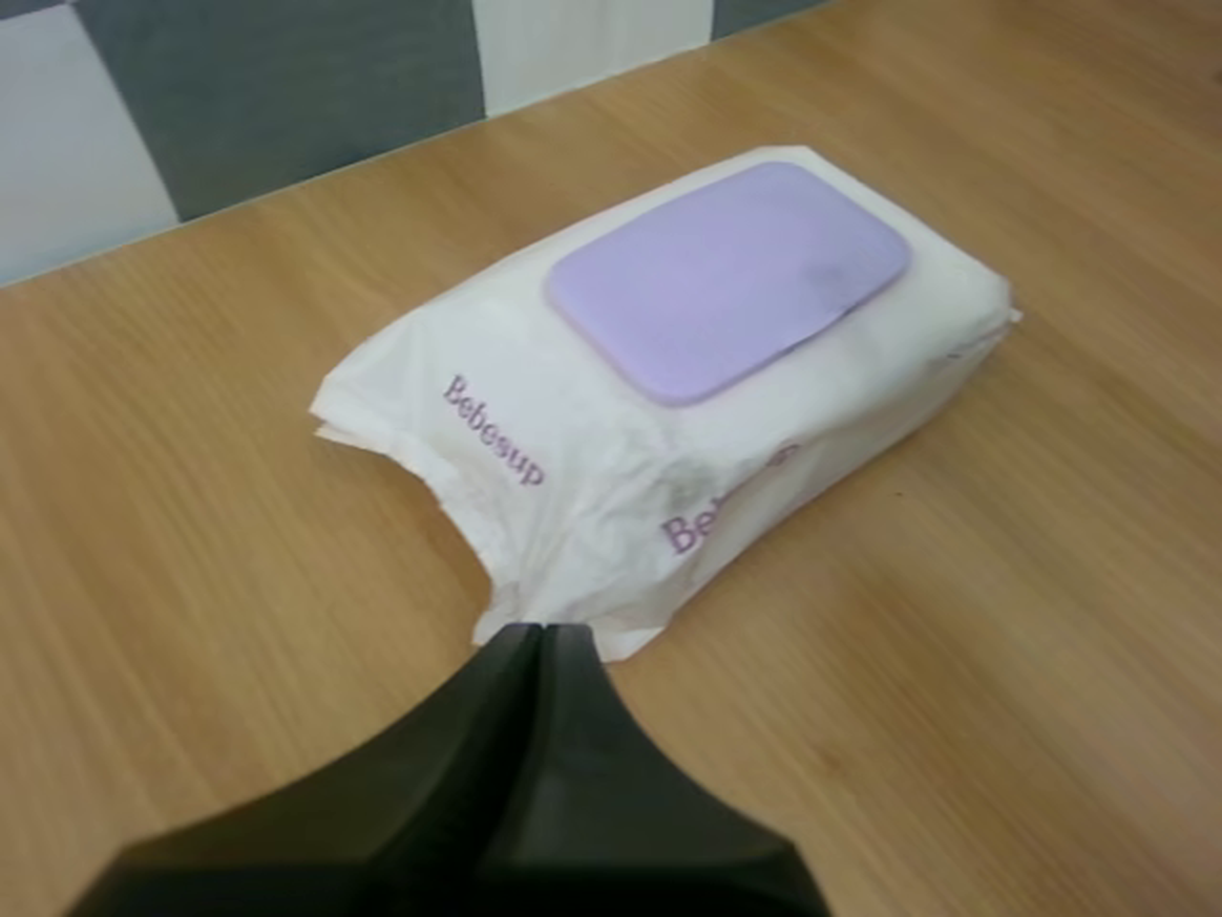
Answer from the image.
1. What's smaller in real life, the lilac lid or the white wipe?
The lilac lid.
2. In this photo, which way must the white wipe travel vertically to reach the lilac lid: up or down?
Up.
